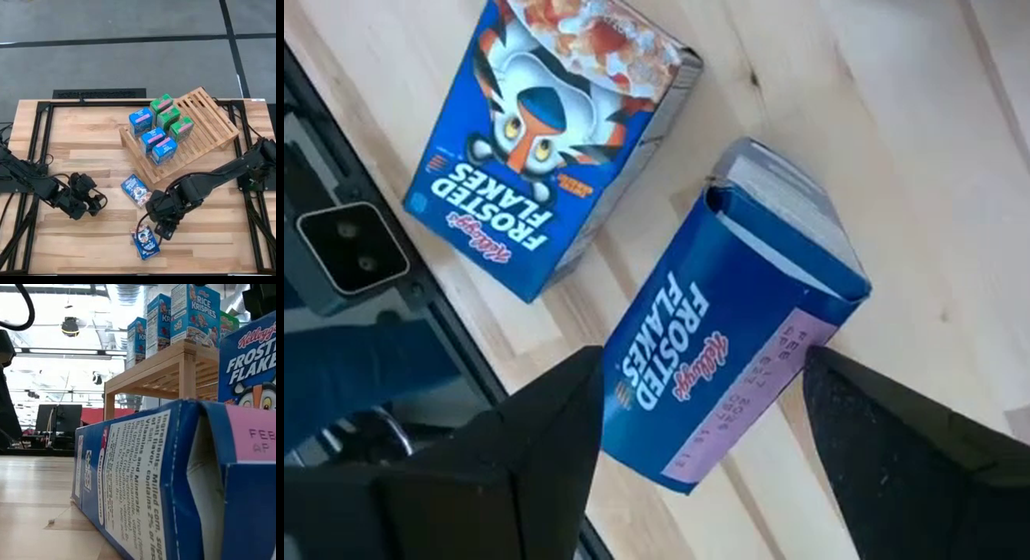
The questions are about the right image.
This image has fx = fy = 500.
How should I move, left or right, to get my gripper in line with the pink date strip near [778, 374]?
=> Should be right.
